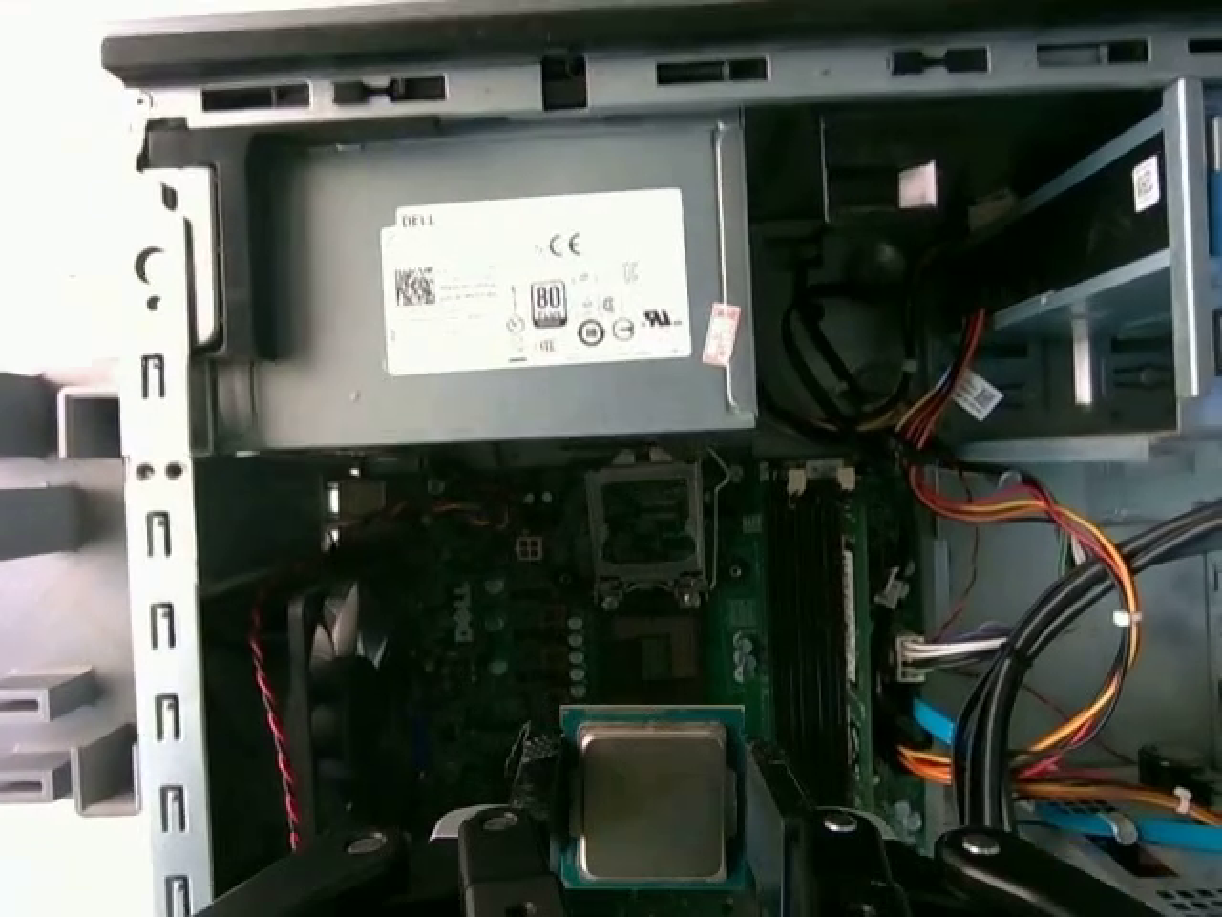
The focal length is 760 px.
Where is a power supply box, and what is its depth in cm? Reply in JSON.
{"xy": [497, 285], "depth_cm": 19.4}
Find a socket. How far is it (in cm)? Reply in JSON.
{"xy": [648, 656], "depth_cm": 33.4}
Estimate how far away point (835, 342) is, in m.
0.345
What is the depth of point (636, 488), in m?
0.335
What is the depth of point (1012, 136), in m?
0.224
